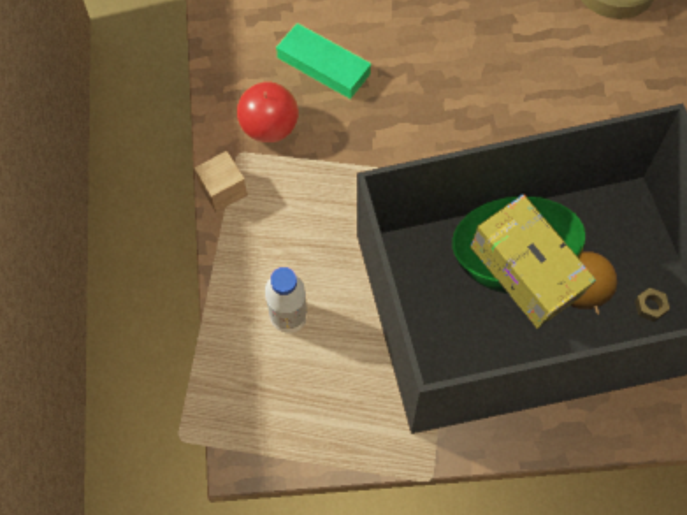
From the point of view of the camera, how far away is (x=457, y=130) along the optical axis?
139.1cm

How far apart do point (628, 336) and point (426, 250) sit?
0.839ft

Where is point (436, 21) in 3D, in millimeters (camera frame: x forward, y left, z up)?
(1463, -133, 335)

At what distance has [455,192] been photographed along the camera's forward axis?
1.27 metres

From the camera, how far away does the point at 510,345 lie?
1269 millimetres

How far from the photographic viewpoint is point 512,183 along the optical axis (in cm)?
128.3

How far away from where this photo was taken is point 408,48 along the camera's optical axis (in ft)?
4.74

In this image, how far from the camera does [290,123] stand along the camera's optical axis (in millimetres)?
1343

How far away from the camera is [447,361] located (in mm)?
1262

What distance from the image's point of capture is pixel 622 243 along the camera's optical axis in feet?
4.34

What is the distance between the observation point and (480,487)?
180.7 cm

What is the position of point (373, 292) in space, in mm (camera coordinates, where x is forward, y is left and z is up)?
(1286, -36, -42)

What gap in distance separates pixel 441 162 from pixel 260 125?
0.876 feet

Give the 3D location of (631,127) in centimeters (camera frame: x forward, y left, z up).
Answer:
(121.9, -33.1, 15.1)

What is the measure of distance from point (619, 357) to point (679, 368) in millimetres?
134
